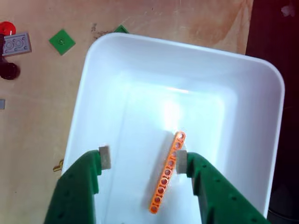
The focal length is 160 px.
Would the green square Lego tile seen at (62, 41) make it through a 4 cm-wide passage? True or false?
true
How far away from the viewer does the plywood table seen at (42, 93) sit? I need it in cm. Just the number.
25.6
